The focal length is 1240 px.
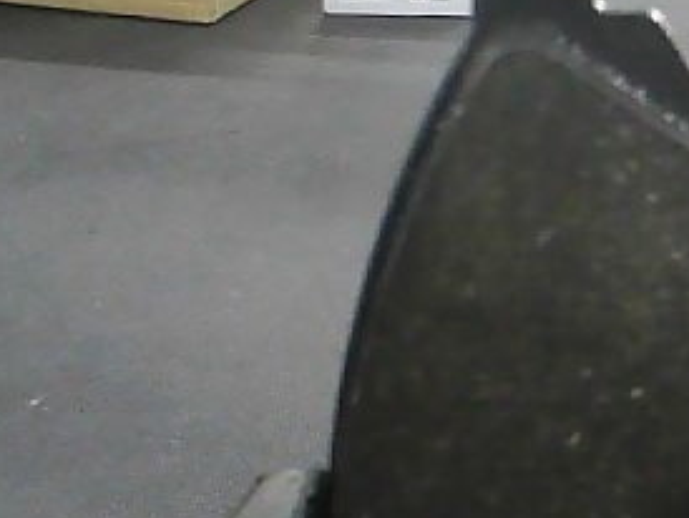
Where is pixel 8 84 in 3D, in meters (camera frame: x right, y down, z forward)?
(-0.251, -0.133, 0.984)

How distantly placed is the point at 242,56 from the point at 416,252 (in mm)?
921

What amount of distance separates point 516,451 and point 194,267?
1.972 ft

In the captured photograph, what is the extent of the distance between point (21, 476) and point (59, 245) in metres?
0.21

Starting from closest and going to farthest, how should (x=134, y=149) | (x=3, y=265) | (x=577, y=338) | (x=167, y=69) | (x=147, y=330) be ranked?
(x=577, y=338)
(x=147, y=330)
(x=3, y=265)
(x=134, y=149)
(x=167, y=69)

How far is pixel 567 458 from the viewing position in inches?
4.62

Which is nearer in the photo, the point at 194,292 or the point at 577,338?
the point at 577,338

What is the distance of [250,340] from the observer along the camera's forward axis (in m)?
0.64

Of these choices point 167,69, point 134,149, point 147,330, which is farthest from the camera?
point 167,69

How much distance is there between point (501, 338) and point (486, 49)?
0.090 feet

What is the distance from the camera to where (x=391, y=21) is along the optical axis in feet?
3.55

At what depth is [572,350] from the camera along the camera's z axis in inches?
4.58

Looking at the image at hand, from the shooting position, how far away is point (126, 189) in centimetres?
80.8

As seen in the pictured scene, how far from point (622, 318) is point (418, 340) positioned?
20 mm

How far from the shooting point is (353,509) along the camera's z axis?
0.12 m

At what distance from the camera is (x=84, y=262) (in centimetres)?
72.3

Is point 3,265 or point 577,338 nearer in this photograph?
point 577,338

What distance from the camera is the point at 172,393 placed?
0.60 meters

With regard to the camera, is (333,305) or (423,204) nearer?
(423,204)

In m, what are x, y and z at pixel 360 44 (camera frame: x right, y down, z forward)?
(0.013, -0.178, 1.034)

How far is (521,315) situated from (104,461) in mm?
467

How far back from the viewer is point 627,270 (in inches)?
4.56

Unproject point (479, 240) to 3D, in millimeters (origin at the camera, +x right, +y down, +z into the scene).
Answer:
(13, -2, 117)
